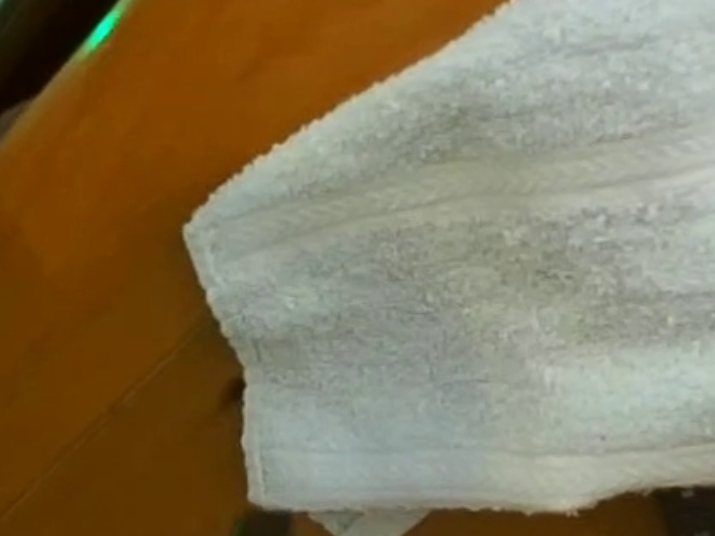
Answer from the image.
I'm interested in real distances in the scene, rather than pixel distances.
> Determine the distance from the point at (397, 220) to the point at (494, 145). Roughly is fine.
around 4 centimeters
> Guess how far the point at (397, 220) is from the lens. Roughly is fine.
around 36 centimeters
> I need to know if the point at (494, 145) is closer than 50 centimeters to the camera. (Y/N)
Y
